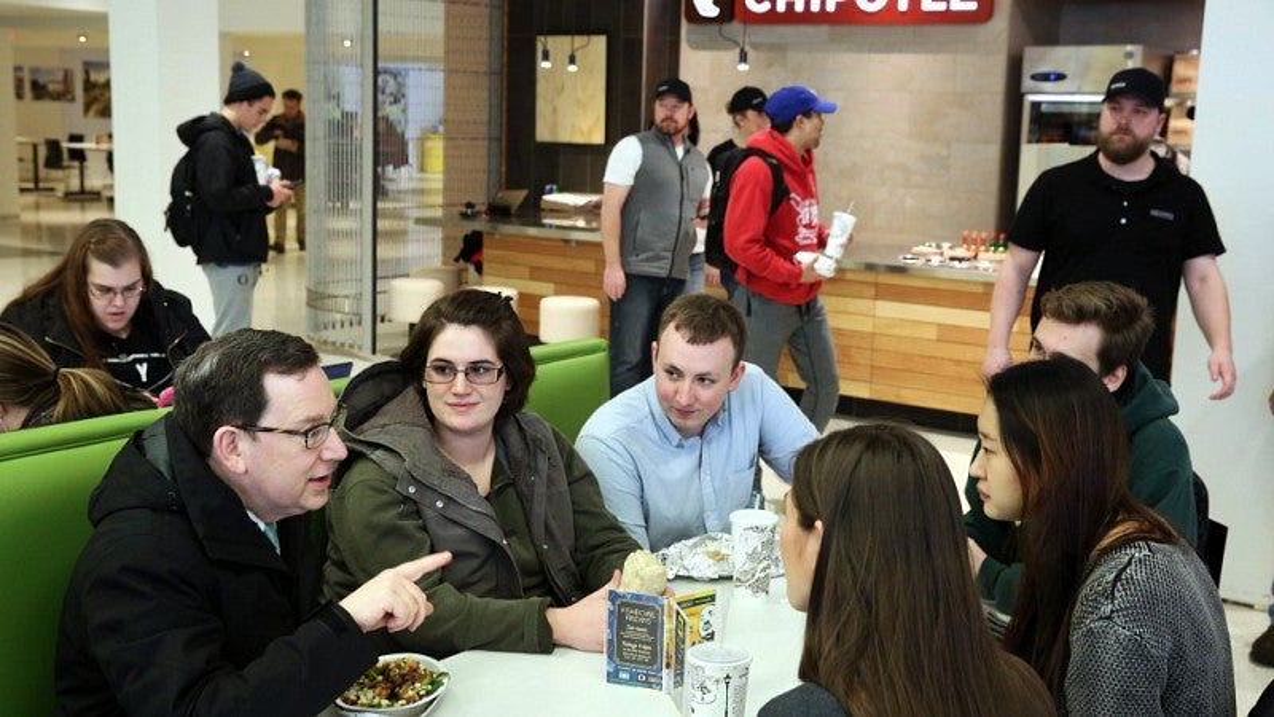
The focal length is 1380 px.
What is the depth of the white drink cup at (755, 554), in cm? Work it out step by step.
Opposite edges: (754, 508), (757, 599)
True size ≈ 18.2 cm
Apparent size = √((757 − 754)² + (599 − 508)²) = 91 px
Depth = focal length × true size / apparent size = 1380 × 18.2 / 91 = 276.0 cm
